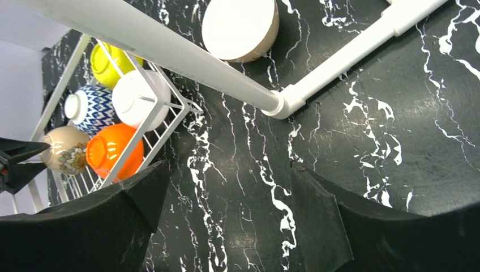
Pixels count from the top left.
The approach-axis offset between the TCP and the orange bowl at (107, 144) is 7 inches.
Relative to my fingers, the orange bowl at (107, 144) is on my left.
